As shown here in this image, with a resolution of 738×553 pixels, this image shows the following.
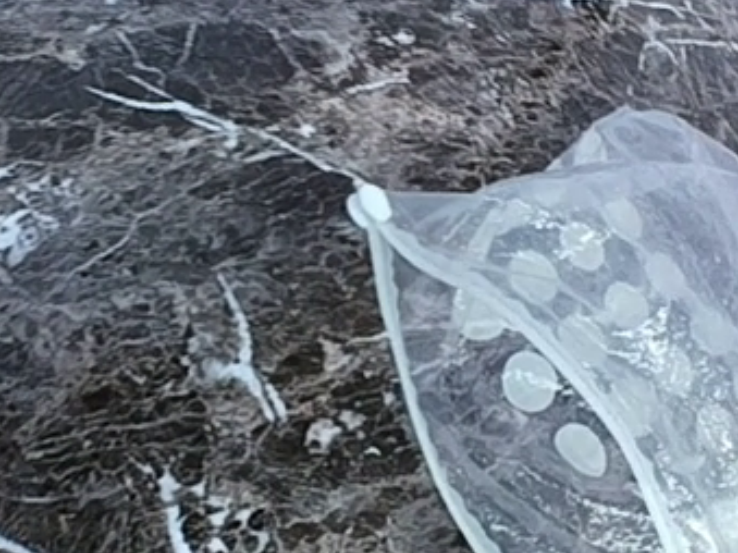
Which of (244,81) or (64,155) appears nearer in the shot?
(64,155)

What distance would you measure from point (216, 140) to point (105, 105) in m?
0.059

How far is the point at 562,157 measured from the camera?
423 millimetres

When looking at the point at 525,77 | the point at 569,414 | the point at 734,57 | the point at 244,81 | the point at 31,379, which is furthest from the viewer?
the point at 734,57

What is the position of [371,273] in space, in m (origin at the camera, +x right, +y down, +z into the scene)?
(0.001, -0.002, 0.348)

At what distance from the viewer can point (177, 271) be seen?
12.49 inches

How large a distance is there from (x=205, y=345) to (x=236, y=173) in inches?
3.64

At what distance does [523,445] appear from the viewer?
1.056 ft

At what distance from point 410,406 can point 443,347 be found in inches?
1.34

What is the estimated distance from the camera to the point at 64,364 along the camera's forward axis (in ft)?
0.919

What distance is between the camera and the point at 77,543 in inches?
9.77

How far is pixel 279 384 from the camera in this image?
1.007ft

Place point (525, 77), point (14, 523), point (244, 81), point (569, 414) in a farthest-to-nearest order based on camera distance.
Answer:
point (525, 77), point (244, 81), point (569, 414), point (14, 523)

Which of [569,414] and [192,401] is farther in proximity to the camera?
[569,414]

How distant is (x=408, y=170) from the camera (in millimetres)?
388

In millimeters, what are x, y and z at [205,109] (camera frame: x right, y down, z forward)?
(-82, -85, 367)

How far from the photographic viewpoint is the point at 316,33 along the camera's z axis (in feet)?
1.384

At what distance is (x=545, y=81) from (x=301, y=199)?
0.205 metres

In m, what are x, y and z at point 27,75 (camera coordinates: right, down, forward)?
(-0.173, -0.104, 0.344)

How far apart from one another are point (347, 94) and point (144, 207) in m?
0.136

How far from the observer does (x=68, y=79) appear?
1.150ft

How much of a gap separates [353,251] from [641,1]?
0.390 m

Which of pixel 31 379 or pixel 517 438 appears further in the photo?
pixel 517 438
